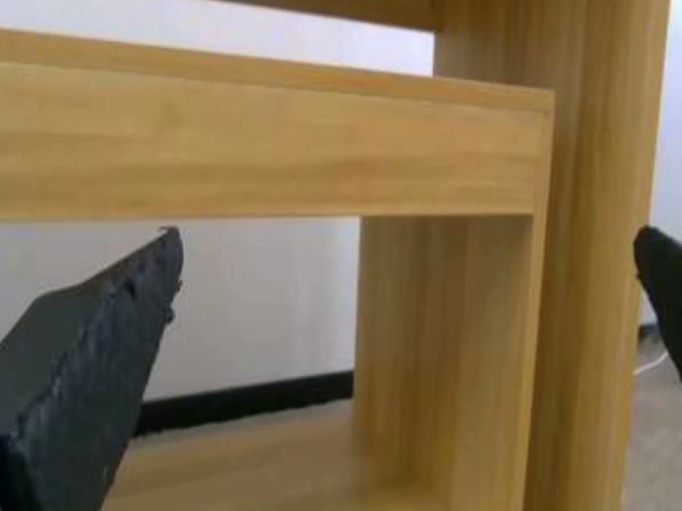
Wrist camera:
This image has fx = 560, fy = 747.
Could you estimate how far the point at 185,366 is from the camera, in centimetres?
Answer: Around 113.0 cm.
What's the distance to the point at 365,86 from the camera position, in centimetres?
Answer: Roughly 46.3 cm.
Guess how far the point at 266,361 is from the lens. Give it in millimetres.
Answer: About 1197 mm from the camera.
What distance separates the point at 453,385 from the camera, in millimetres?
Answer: 691 mm.
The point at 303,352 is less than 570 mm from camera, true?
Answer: no
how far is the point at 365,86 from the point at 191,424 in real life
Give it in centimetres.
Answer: Approximately 84.3 cm.
